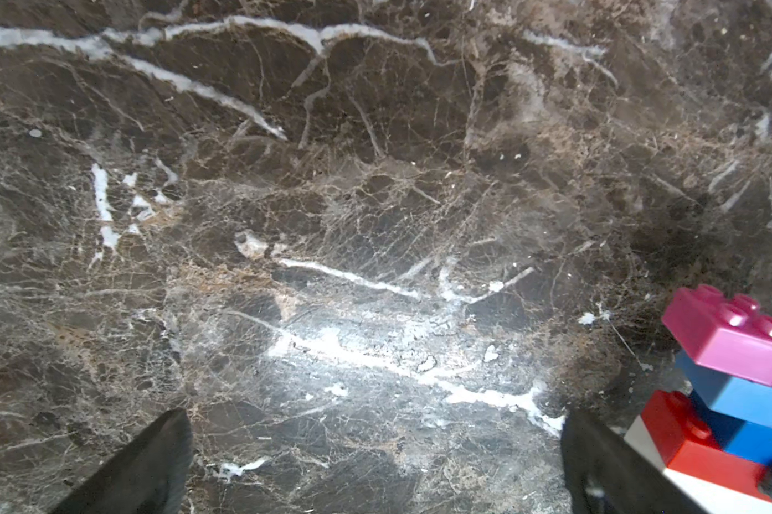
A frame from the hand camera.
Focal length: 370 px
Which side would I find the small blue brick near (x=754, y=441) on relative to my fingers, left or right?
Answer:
Right.
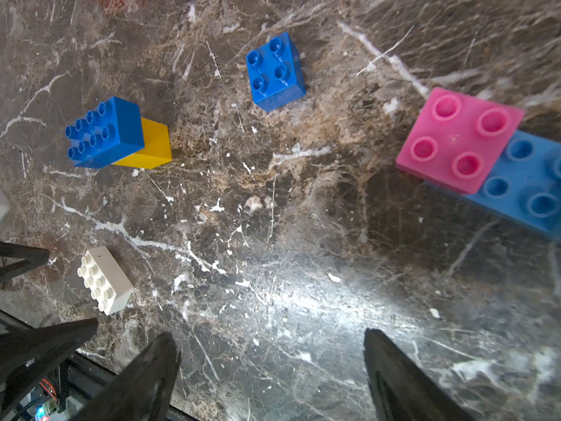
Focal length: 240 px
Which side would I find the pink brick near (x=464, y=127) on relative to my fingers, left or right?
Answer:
Right.
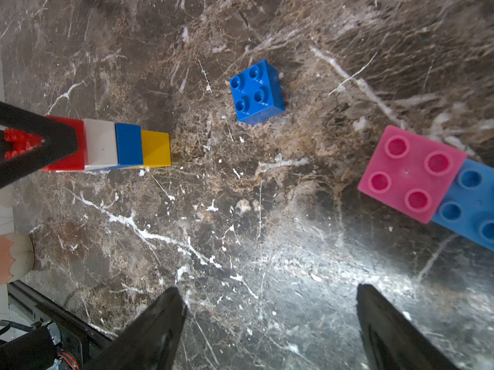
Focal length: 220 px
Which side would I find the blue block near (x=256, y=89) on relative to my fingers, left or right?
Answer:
Left.
